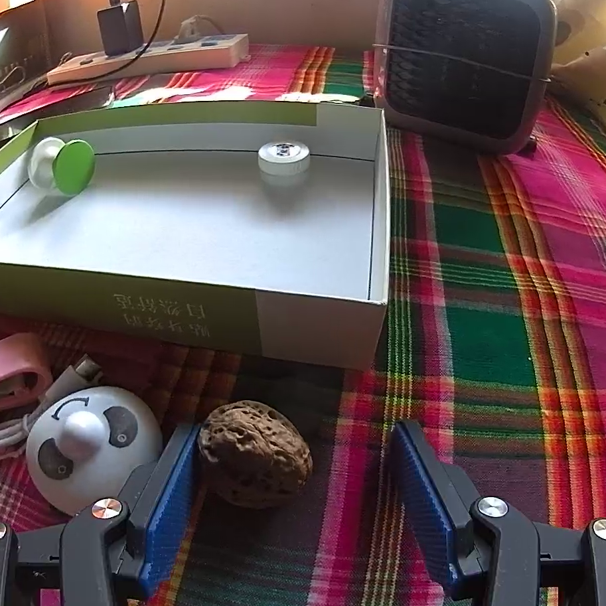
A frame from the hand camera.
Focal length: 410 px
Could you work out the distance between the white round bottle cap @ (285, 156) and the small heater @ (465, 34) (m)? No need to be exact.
0.14

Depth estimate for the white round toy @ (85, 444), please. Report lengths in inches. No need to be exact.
4

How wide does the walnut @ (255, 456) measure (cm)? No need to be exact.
3

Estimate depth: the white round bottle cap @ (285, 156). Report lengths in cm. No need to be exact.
20

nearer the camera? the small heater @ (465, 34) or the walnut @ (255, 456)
walnut

